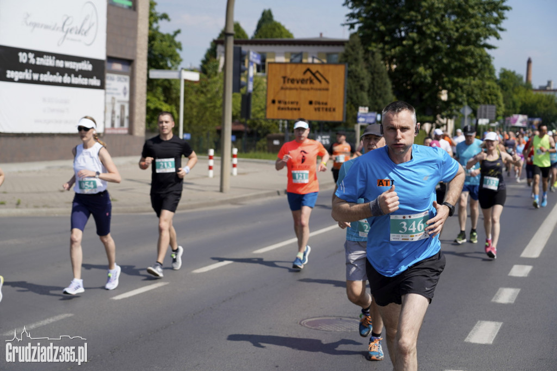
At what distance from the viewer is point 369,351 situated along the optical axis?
5.43 metres

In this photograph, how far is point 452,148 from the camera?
63.9 feet

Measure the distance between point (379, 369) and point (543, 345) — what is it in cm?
156

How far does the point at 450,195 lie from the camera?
4.20m

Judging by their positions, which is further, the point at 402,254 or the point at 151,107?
the point at 151,107

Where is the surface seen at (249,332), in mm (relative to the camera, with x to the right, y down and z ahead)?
(-254, 1287, 5992)

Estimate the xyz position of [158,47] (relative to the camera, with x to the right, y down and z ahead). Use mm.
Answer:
(-7840, -9008, 44594)

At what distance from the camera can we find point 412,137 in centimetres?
401

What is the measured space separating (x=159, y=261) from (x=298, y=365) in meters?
3.45

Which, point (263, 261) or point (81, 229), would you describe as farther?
point (263, 261)

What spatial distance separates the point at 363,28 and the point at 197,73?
32.9 m

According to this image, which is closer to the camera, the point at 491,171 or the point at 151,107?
the point at 491,171

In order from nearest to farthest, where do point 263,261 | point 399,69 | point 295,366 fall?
point 295,366 < point 263,261 < point 399,69

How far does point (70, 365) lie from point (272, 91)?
3094 centimetres

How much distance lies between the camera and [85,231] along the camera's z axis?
1220 centimetres

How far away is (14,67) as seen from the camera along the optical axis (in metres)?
23.8

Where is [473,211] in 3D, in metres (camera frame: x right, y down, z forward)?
(3.19, 0.42, 11.22)

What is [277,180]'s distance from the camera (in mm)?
24203

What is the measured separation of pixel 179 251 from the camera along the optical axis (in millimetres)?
8805

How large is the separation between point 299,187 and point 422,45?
42.8 metres

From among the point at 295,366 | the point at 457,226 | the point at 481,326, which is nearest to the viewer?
the point at 295,366

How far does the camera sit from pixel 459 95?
51.9 meters

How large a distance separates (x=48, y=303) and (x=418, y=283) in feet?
13.9
